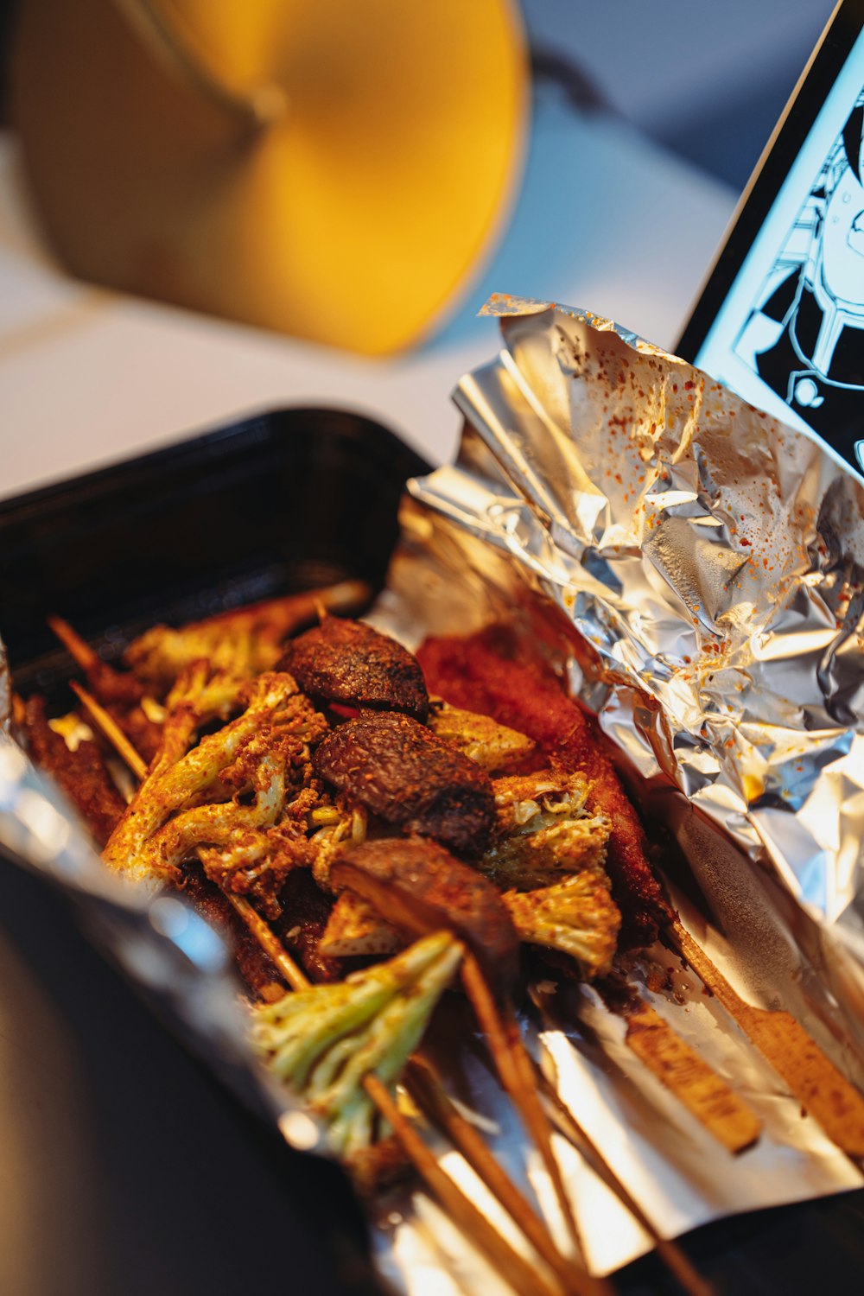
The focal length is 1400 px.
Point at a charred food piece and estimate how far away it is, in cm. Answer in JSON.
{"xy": [433, 898], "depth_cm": 27.4}
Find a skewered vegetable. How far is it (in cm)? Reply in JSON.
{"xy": [357, 1036], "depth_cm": 27.5}
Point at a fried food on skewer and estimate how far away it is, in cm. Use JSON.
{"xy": [562, 741], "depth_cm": 34.4}
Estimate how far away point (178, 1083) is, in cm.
29.4
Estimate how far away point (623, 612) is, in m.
0.340
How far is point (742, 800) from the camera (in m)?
0.308
